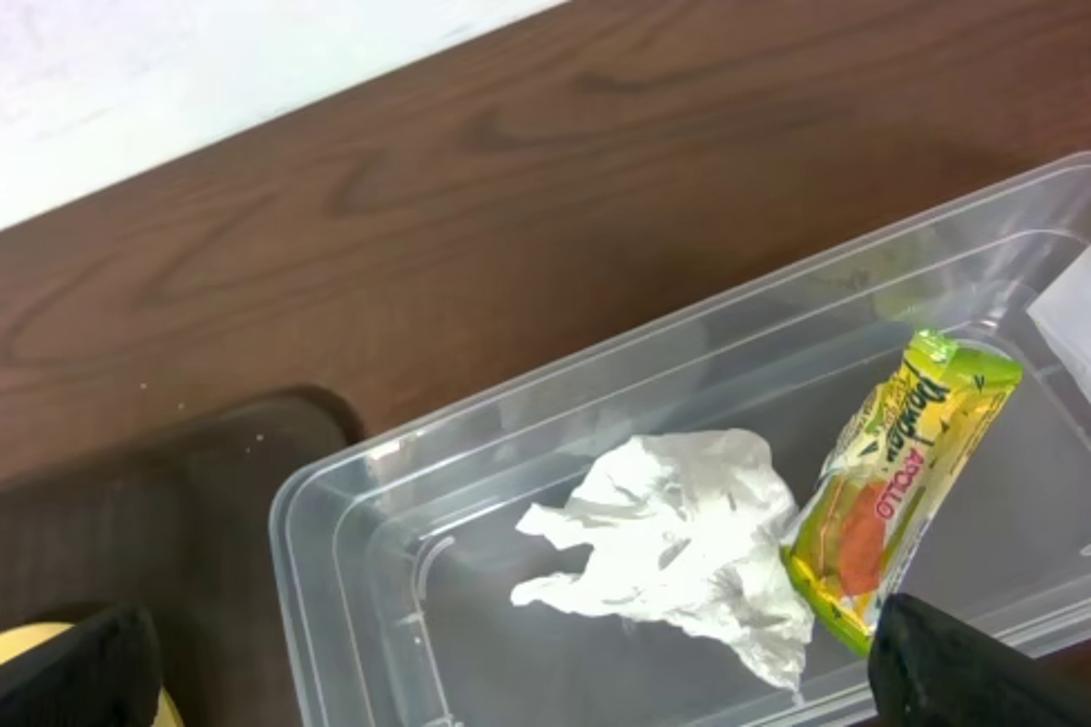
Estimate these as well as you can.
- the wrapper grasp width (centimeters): 4.5
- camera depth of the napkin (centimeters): 29.0
